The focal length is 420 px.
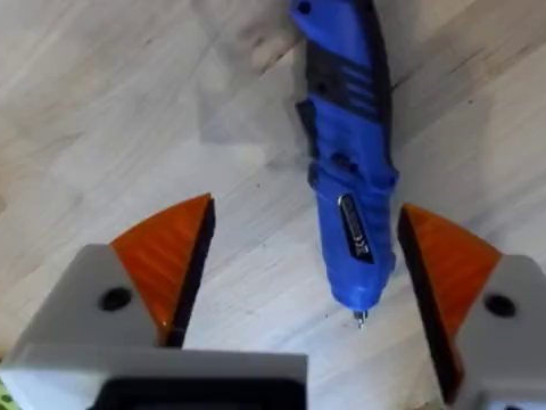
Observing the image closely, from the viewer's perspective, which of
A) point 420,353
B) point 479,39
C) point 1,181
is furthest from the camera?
point 420,353

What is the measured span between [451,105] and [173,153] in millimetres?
186

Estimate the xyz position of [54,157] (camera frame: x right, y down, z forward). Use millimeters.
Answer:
(-151, -33, 298)

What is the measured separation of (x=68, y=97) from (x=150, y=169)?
67mm

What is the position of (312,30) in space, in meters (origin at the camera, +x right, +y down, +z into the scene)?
(0.021, -0.092, 0.217)

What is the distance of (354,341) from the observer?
0.36 meters

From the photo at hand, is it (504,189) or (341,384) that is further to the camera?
(341,384)

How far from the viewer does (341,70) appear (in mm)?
220

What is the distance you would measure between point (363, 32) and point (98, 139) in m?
0.19

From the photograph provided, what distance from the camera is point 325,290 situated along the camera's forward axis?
1.094 ft

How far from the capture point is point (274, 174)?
0.29 m

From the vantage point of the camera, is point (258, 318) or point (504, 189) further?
point (258, 318)

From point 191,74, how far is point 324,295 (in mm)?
194

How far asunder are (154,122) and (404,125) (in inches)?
6.48

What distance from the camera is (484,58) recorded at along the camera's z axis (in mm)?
244

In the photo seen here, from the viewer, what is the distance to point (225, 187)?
11.72 inches

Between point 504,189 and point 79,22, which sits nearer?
point 79,22

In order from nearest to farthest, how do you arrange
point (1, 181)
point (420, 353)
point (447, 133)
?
point (447, 133) → point (1, 181) → point (420, 353)

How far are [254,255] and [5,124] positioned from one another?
0.19 metres

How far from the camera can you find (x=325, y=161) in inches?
9.66

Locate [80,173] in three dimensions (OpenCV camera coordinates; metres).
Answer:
(-0.135, -0.022, 0.302)

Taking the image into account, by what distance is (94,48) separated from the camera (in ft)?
0.86

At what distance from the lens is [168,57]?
260 mm
